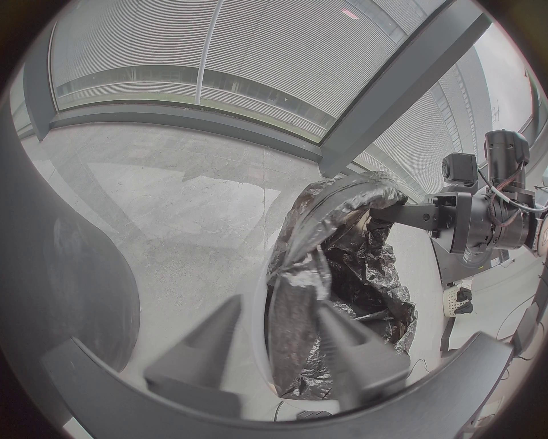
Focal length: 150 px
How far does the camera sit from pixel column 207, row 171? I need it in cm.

approx. 40.4 cm

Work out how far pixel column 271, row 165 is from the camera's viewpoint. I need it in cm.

approx. 51.8 cm

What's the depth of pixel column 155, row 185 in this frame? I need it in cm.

approx. 32.1 cm

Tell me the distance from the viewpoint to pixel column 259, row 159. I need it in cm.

approx. 50.6 cm

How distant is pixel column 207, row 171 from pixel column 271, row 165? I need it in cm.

approx. 22.3 cm

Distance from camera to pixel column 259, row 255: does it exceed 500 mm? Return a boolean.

false

